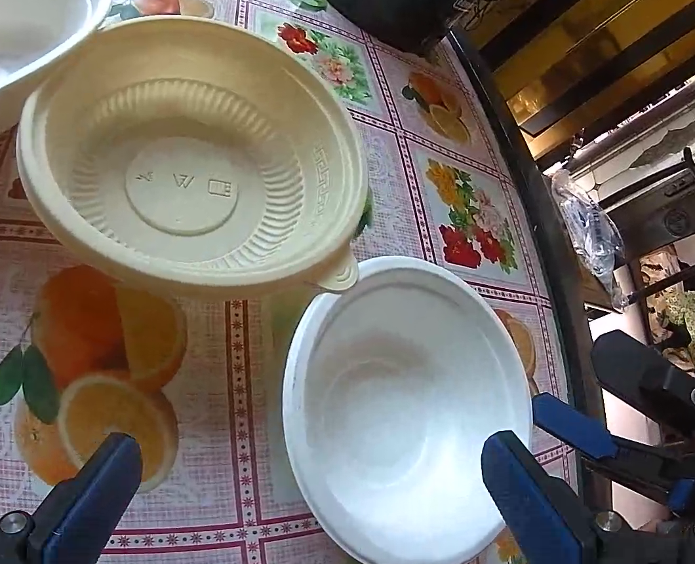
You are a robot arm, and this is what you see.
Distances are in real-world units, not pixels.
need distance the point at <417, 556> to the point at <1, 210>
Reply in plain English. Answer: The distance is about 22.0 cm.
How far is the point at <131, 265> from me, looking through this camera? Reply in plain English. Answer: Close to 10.5 cm.
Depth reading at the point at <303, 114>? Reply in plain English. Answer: Maybe 19.3 cm.
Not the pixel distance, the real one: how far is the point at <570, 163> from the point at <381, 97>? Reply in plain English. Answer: Close to 233.1 cm.
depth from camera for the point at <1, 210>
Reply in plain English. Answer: That's 12.5 cm.
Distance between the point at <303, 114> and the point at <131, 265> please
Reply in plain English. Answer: That's roughly 12.5 cm.
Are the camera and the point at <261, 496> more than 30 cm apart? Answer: No
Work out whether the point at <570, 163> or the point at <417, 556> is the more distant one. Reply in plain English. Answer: The point at <570, 163> is the more distant one.
